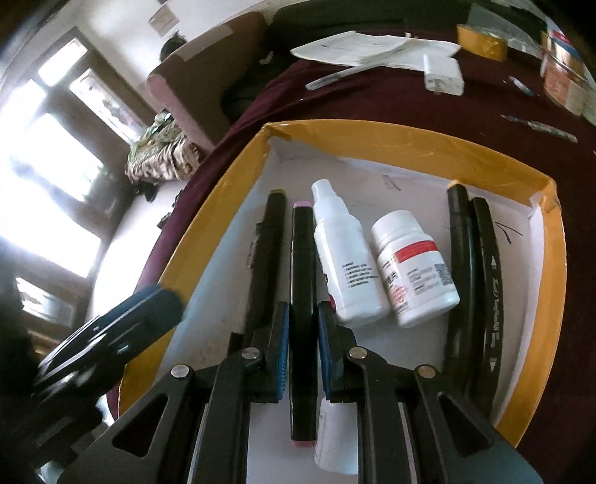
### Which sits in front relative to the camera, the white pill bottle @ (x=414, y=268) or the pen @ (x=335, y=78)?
The white pill bottle

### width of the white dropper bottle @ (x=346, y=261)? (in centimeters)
Approximately 2.5 cm

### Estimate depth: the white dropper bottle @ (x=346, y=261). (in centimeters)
Approximately 10.9 cm

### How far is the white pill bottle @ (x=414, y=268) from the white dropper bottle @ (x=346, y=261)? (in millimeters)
Approximately 33 mm

